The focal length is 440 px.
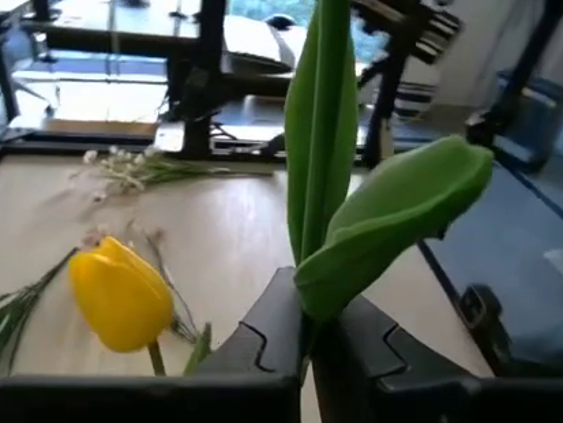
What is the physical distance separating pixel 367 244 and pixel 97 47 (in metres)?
1.181

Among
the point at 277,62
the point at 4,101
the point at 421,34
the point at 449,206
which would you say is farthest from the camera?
the point at 4,101

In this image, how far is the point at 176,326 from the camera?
0.522 metres

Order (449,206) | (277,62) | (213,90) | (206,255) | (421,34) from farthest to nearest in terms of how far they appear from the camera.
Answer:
1. (277,62)
2. (213,90)
3. (206,255)
4. (421,34)
5. (449,206)

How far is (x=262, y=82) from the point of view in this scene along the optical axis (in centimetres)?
113.8

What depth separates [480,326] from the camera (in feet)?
1.883

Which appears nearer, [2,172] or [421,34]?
[421,34]

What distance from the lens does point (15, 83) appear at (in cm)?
226.8

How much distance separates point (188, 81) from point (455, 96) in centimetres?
314.8

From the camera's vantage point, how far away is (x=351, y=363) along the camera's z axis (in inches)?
2.88

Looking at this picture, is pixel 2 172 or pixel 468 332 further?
pixel 2 172

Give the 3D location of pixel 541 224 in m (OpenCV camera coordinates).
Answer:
(1.407, 0.070, 2.420)

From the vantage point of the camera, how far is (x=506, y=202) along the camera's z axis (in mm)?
2582

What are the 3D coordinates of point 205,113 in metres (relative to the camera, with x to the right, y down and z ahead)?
(-0.143, -0.181, 0.814)

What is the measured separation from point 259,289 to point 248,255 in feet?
0.238

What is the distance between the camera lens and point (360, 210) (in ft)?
0.286

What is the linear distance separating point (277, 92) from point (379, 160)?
0.402 m

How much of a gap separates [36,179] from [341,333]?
803 millimetres

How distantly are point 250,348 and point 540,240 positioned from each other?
2592mm

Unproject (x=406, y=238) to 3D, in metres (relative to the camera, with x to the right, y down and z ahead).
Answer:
(0.023, 0.005, 0.081)

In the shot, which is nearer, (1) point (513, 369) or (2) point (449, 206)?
(2) point (449, 206)

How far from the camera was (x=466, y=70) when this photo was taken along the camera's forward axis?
3355 mm

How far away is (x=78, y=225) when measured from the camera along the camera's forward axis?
0.664 meters
